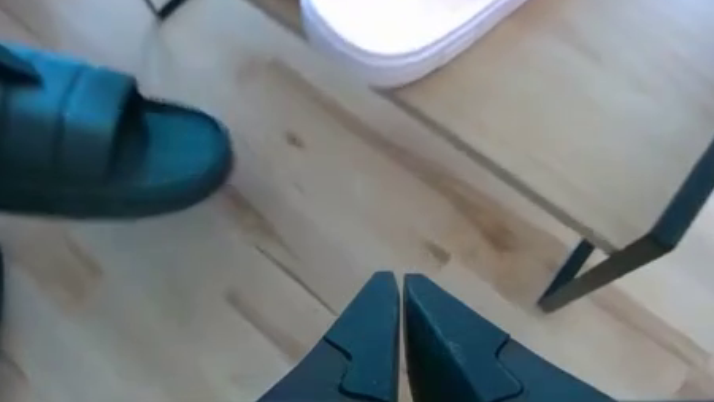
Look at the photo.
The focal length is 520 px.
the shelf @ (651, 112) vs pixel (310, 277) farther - Pixel (310, 277).
